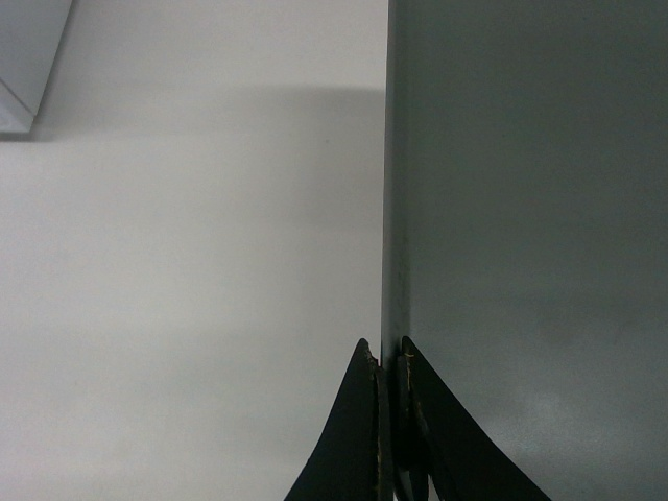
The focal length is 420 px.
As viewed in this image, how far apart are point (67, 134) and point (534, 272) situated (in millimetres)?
327

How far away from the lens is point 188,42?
1.134 ft

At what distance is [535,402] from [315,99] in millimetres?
277

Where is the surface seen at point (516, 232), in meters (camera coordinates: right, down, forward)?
(0.048, -0.007, 0.117)

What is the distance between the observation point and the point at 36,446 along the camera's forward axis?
0.223m

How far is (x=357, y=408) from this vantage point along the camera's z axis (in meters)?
0.074

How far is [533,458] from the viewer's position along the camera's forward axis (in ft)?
0.318

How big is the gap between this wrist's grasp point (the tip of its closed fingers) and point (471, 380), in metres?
0.024

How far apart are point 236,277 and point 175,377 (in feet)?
0.221

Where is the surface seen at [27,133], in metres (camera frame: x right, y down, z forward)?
(-0.225, -0.090, 0.299)

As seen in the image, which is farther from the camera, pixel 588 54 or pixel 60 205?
pixel 60 205

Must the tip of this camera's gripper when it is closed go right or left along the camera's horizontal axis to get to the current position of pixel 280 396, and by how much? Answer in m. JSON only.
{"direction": "left", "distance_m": 0.044}

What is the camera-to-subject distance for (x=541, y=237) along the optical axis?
117 millimetres

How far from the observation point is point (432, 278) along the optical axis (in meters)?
0.117

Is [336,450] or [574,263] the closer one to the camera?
[336,450]

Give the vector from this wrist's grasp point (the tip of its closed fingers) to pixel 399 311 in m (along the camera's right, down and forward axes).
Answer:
(0.007, -0.008, 0.017)

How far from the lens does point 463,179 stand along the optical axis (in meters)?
0.123

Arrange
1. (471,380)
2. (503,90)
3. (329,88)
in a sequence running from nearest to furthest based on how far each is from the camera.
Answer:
(471,380)
(503,90)
(329,88)

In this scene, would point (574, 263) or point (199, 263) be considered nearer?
point (574, 263)

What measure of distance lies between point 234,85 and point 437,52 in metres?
0.229

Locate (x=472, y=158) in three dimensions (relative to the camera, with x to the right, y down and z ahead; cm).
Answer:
(3.8, -3.0, 12.5)

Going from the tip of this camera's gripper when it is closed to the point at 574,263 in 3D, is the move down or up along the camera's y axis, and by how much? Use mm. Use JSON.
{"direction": "up", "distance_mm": 21}

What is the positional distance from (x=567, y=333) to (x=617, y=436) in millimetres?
27

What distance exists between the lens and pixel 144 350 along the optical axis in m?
0.243

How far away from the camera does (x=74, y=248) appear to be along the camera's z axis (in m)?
0.268

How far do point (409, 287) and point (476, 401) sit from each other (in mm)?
35

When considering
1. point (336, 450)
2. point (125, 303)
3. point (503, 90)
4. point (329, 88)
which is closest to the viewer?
point (336, 450)
